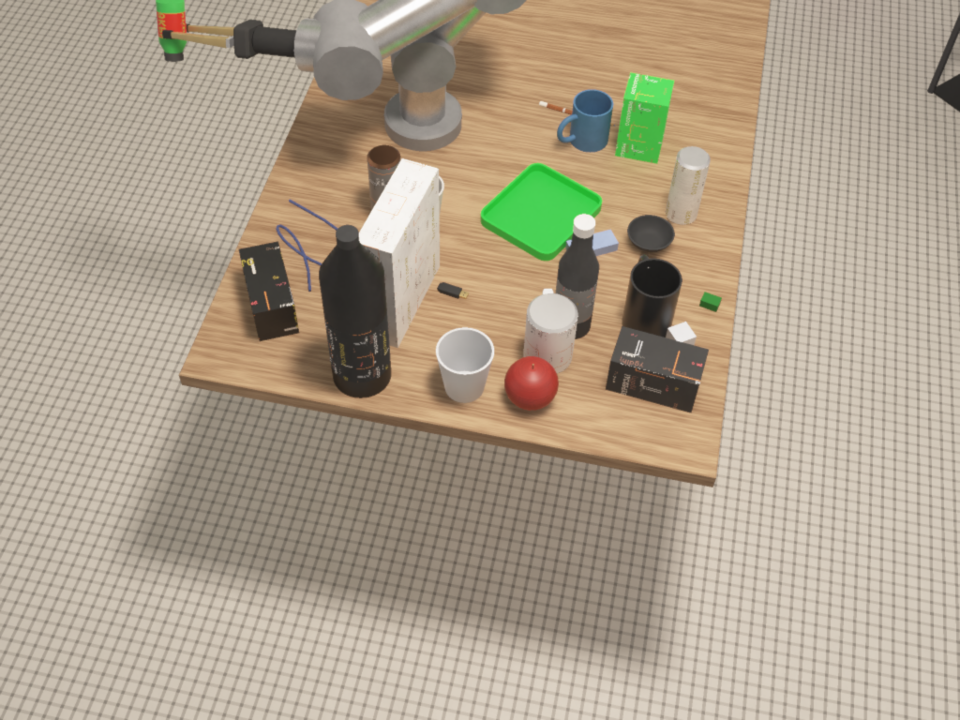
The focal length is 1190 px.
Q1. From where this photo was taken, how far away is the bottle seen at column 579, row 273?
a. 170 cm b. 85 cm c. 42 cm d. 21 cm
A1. a

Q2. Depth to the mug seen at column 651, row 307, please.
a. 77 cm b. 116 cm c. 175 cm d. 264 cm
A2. c

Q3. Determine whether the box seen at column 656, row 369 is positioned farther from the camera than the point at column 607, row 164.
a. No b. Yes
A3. a

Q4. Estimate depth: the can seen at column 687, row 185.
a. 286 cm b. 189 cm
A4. b

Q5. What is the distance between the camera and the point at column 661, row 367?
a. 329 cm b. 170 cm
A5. b

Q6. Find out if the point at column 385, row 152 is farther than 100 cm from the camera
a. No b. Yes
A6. b

